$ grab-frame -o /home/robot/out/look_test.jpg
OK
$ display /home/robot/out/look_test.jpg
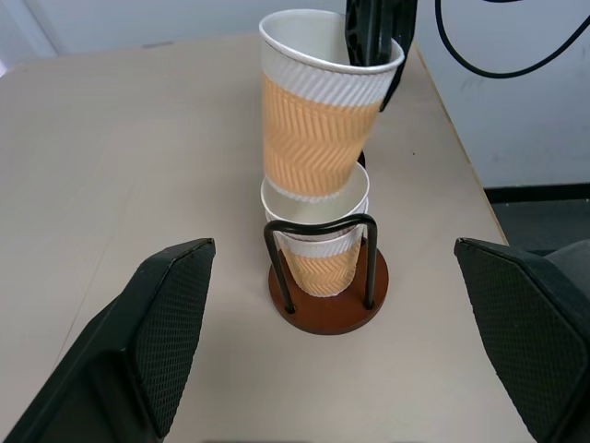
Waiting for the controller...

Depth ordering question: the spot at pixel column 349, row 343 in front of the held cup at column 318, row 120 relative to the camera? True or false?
False.
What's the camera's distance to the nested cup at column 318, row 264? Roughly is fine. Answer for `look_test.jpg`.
25cm.
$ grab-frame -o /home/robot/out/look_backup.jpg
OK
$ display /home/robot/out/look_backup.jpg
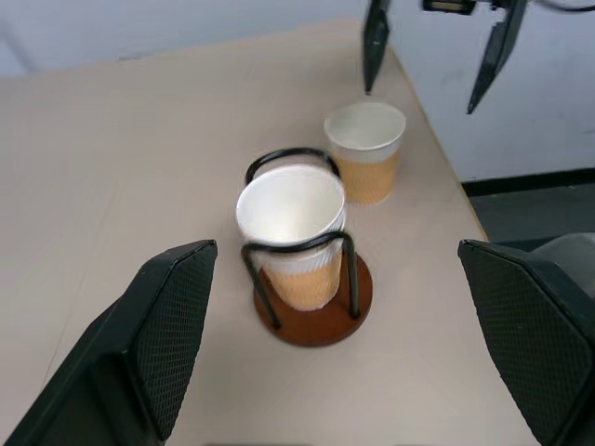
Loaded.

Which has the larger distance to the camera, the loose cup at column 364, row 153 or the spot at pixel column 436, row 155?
The spot at pixel column 436, row 155.
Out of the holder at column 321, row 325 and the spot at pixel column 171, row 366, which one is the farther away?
The holder at column 321, row 325.
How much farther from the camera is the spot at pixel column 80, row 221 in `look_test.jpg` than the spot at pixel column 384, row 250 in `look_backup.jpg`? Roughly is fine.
6cm.
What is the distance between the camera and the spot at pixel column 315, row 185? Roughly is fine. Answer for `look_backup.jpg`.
26cm.
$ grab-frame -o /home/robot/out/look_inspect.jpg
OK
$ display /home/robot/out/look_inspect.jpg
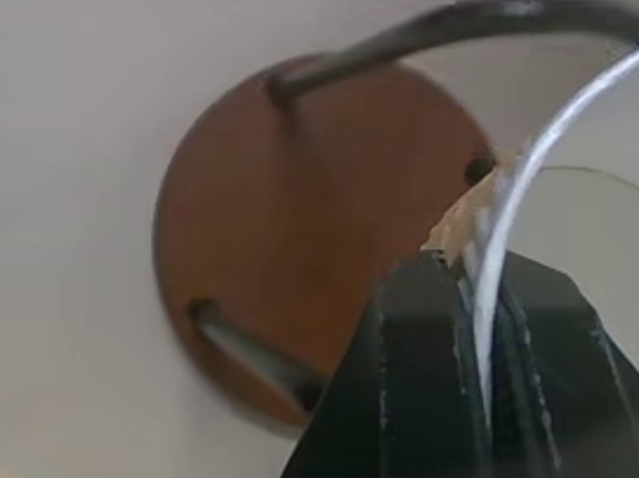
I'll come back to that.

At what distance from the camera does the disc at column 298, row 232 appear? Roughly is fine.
26cm.
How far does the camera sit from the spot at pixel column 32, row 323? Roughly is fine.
25cm.
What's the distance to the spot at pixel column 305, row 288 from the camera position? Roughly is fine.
26cm.
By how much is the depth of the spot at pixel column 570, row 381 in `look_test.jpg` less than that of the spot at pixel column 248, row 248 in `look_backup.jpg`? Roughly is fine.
17cm.
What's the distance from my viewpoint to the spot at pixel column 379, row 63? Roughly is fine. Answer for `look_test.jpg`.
19cm.
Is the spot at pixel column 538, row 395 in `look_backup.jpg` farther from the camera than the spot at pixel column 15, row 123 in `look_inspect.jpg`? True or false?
False.
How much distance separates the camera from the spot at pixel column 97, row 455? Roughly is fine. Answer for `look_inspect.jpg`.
25cm.
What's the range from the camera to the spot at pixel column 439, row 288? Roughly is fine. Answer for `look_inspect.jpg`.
8cm.
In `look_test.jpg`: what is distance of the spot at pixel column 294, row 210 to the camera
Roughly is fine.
24cm.
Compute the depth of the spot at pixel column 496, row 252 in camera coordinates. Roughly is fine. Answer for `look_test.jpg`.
8cm.
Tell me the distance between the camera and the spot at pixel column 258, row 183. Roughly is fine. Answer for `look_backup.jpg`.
26cm.
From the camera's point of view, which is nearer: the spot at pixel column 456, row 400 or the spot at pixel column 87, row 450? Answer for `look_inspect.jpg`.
The spot at pixel column 456, row 400.
